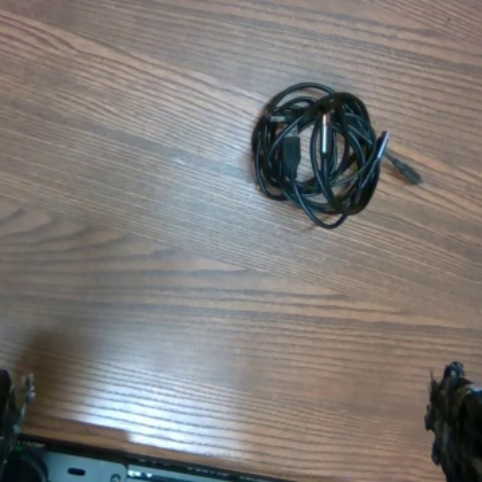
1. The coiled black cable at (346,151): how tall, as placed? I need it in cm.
5.2 cm.
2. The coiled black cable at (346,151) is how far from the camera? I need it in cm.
42.4 cm.
